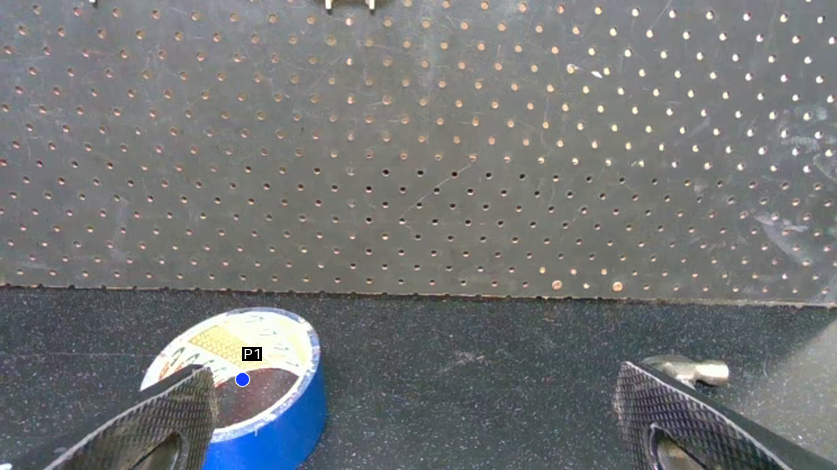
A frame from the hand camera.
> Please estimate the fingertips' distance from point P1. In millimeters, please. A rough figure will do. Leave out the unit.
221
